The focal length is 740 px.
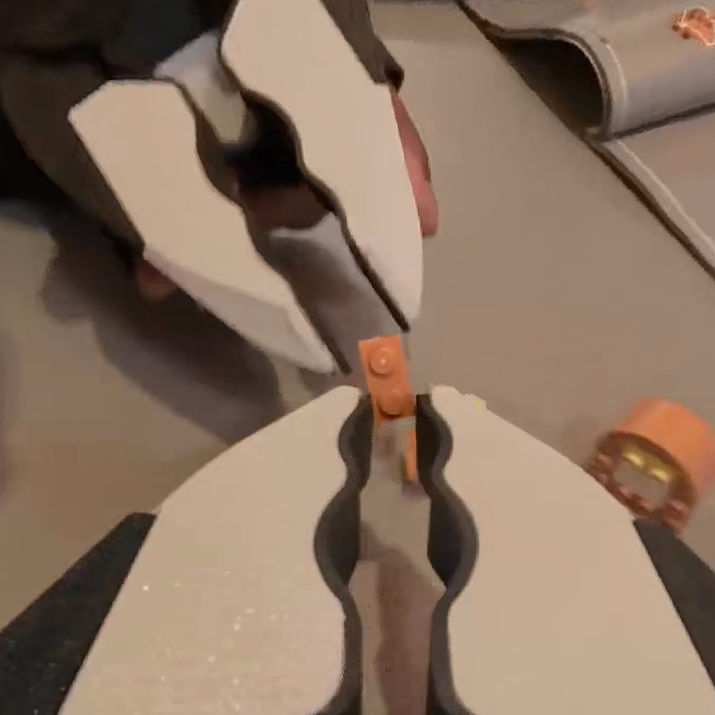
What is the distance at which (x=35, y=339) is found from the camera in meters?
0.29

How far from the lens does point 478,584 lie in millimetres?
82

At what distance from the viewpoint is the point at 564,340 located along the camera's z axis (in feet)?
0.87

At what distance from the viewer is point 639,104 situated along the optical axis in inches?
12.55

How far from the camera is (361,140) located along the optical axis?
0.600 ft

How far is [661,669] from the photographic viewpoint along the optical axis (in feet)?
0.23

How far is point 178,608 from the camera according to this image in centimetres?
7.9
